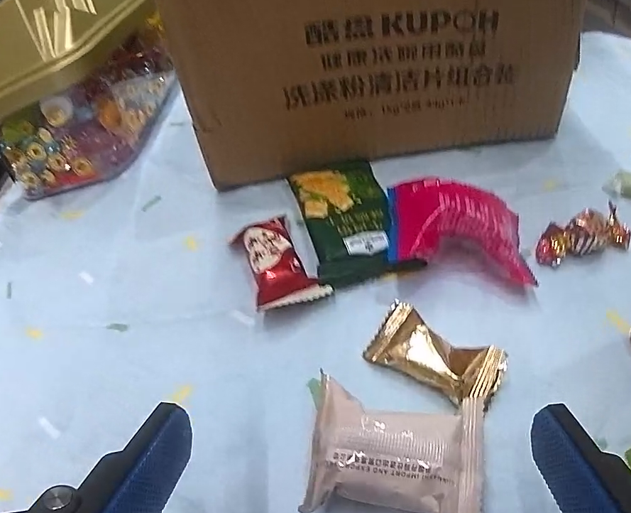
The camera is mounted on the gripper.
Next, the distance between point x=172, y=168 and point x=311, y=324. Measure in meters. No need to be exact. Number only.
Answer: 0.17
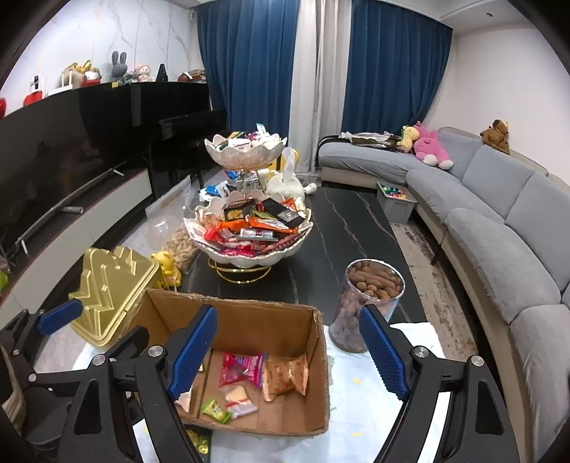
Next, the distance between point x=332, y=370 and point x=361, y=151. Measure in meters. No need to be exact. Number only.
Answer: 1.73
